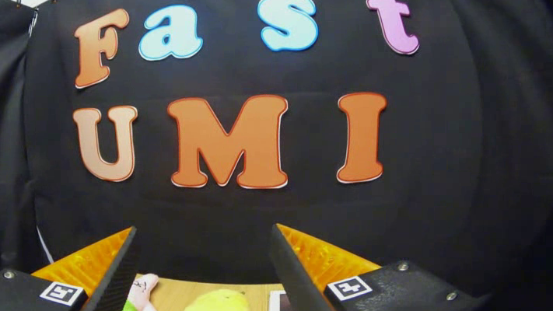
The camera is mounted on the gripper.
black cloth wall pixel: (244,207)
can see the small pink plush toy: Yes
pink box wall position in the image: Not visible
